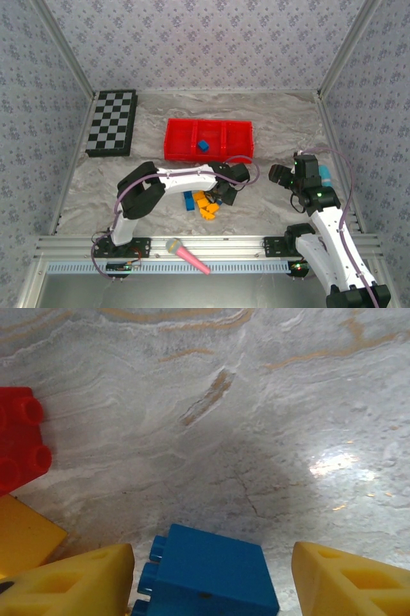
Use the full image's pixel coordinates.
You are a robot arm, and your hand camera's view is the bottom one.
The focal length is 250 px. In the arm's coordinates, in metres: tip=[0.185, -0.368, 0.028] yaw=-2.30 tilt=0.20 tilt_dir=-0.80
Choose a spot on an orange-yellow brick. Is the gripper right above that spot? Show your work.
Orange-yellow brick: at (22, 535)
Where the gripper would land: (211, 557)
Offset right in the picture: about -0.068 m
Offset up in the picture: about 0.010 m
Picture right, in the arm's axes = (cos(yaw), sin(yaw)) = (cos(-2.30), sin(-2.30)) = (-0.666, -0.746)
Picture up, in the arm's axes = (-sin(yaw), cos(yaw)) = (0.746, -0.666)
Move = offset right * picture right + offset up * picture up = -0.068 * (-0.666, -0.746) + 0.010 * (0.746, -0.666) = (0.053, 0.044) m
New position = tip + move = (0.185, -0.368) + (0.053, 0.044) = (0.238, -0.324) m
Distance to move = sqrt(0.053^2 + 0.044^2) = 0.069 m
Lined up (within 0.02 m)? 0.069 >= 0.02, so no
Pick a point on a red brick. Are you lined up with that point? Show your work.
Red brick: at (22, 439)
Where the gripper would land: (211, 557)
Offset right in the picture: about -0.061 m
Offset up in the picture: about 0.045 m
Picture right, in the arm's axes = (cos(yaw), sin(yaw)) = (cos(-2.30), sin(-2.30)) = (-0.666, -0.746)
Picture up, in the arm's axes = (-sin(yaw), cos(yaw)) = (0.746, -0.666)
Move = offset right * picture right + offset up * picture up = -0.061 * (-0.666, -0.746) + 0.045 * (0.746, -0.666) = (0.074, 0.016) m
New position = tip + move = (0.185, -0.368) + (0.074, 0.016) = (0.259, -0.352) m
Distance to move = sqrt(0.074^2 + 0.016^2) = 0.076 m
Lined up (within 0.02 m)? 0.076 >= 0.02, so no
